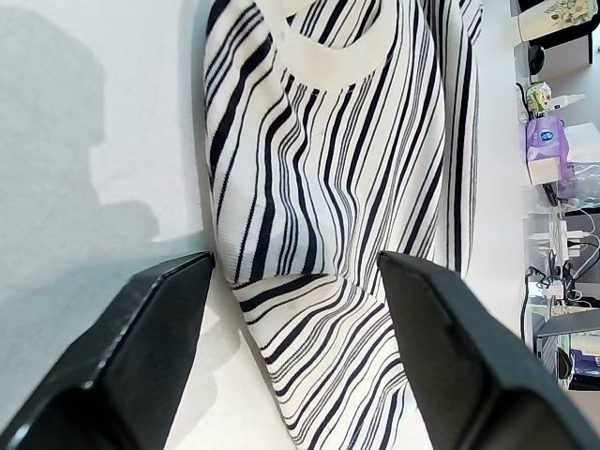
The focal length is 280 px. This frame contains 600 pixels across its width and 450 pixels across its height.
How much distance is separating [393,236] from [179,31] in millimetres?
150

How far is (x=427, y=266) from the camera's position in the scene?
78 millimetres

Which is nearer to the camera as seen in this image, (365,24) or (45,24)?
(45,24)

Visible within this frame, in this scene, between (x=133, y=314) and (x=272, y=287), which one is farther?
(x=272, y=287)

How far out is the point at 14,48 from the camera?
0.210ft

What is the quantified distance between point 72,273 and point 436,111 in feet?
0.73

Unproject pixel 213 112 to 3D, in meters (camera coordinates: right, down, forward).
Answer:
(-0.027, -0.042, 0.091)

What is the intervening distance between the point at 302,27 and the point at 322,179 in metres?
0.06

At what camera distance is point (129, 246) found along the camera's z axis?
0.08m

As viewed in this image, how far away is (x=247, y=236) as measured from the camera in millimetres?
98

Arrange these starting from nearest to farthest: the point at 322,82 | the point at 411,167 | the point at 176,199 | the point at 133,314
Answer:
the point at 133,314
the point at 176,199
the point at 322,82
the point at 411,167

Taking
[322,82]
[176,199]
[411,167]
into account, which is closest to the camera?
[176,199]

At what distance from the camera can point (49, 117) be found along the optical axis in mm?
70

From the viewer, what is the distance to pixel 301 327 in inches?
4.68

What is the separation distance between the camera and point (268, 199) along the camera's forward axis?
10.0 cm

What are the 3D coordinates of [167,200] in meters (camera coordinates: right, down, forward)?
(-0.041, -0.013, 0.089)

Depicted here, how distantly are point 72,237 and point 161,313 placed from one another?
33mm

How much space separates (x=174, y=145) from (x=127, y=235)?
3.1 centimetres

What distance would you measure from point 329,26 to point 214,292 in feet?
0.42

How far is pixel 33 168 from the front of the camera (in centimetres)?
6.8

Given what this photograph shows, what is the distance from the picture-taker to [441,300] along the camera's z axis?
0.06 metres

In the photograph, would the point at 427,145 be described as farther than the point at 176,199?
Yes

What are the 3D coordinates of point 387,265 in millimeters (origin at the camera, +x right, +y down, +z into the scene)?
(28, 7, 90)
